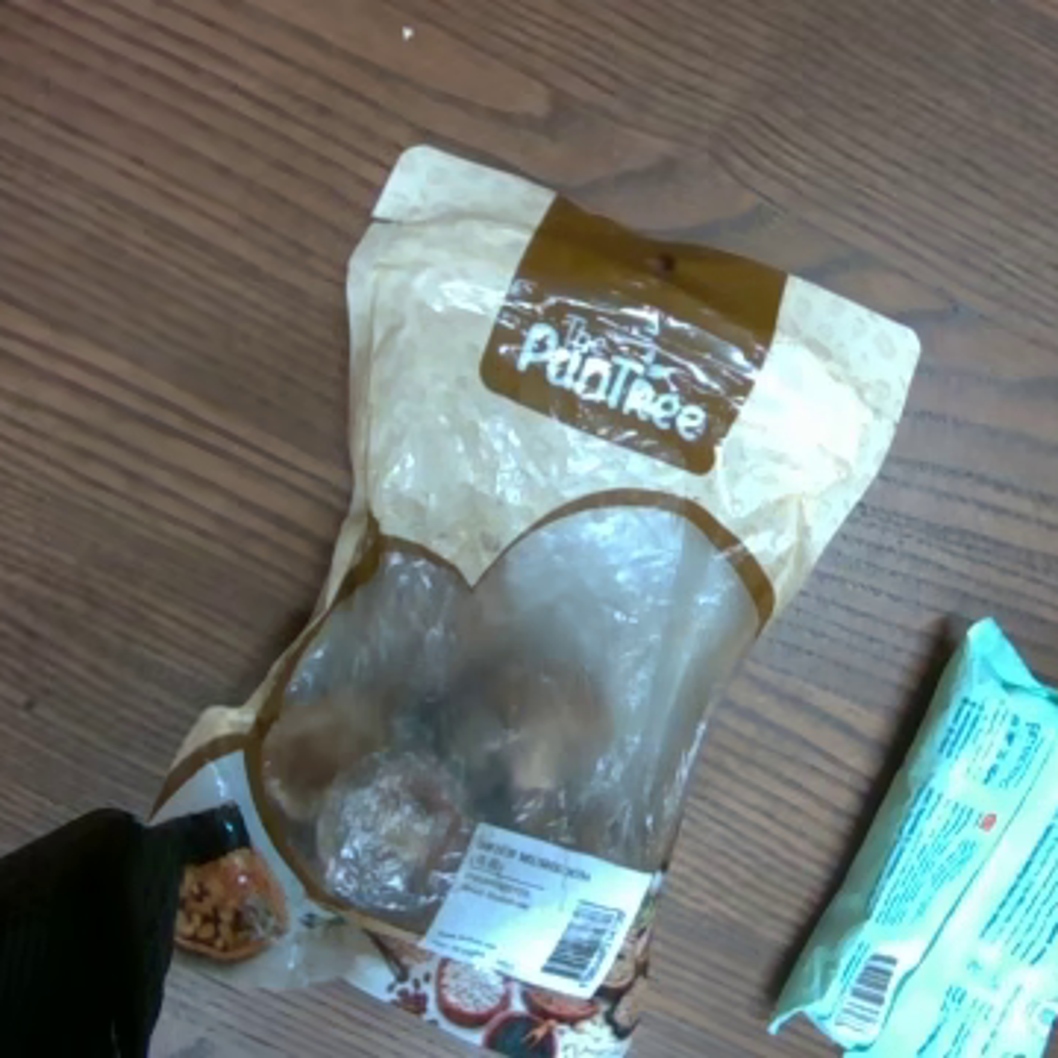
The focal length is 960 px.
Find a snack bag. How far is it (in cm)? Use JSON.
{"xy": [630, 398], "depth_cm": 25.3}
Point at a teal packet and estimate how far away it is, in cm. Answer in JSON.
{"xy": [938, 974], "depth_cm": 26.3}
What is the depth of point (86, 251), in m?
0.26
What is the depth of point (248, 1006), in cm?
26.6
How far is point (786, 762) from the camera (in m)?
0.28
